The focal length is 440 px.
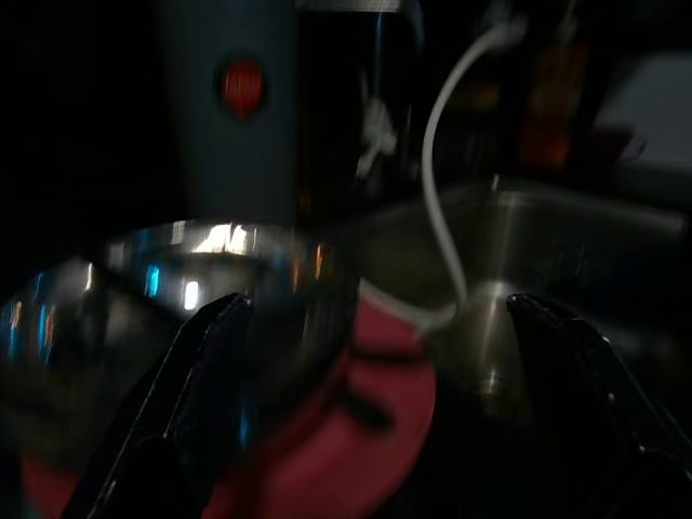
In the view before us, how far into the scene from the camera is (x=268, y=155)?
0.398 metres

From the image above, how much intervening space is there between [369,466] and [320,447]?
0.030 metres

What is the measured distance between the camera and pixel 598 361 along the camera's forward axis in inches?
2.98

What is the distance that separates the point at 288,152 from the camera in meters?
0.417

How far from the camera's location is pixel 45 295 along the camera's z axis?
21.3 cm

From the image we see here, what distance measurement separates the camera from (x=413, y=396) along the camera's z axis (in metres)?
0.242

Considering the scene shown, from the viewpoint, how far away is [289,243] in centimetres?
25.2

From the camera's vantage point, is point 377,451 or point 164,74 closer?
point 377,451

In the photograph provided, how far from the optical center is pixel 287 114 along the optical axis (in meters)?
0.400

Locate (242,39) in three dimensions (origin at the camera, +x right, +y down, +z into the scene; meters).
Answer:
(-0.083, -0.172, 0.348)

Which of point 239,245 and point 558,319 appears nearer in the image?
point 558,319

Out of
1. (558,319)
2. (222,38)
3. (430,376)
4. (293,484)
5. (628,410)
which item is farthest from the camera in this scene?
(222,38)

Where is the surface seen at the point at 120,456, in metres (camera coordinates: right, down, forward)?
(-0.033, 0.029, 0.064)

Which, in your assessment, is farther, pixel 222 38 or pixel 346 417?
pixel 222 38

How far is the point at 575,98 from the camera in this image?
0.711 metres

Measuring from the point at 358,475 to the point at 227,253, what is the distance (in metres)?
0.139

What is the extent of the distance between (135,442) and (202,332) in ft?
0.076

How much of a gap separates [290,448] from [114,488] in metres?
0.166

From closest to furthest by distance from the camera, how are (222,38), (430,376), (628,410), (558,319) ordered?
(628,410) → (558,319) → (430,376) → (222,38)

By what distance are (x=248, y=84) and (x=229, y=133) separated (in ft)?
0.140

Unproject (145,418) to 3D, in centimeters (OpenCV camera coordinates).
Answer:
(-3.2, 2.5, 6.8)

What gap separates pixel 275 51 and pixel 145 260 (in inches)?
8.45

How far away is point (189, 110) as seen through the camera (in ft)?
1.205
